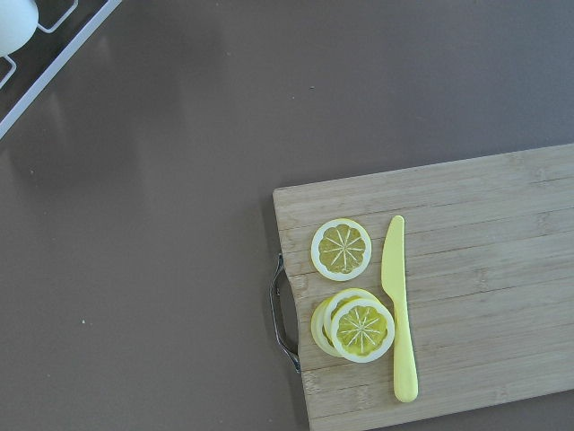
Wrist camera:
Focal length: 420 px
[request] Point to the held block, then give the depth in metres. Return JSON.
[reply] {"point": null, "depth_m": null}
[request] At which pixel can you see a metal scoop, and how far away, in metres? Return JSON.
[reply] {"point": null, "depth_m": null}
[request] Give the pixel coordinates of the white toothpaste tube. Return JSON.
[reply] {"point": null}
